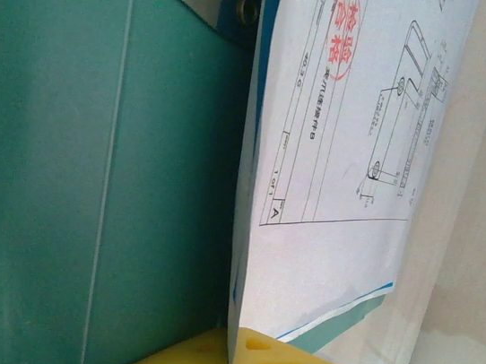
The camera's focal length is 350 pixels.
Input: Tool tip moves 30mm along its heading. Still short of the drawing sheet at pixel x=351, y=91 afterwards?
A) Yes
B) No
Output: A
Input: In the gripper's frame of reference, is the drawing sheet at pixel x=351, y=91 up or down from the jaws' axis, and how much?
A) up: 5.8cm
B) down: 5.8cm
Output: A
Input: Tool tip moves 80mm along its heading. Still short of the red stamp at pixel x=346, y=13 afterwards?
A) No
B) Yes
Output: A
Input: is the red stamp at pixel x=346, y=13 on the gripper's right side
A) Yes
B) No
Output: A
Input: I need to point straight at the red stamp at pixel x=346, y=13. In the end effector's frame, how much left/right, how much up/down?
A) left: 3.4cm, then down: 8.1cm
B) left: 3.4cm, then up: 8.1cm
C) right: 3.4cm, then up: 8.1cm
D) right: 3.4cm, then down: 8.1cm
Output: C
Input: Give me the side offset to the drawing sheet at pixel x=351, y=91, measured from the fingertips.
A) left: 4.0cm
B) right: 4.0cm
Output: B
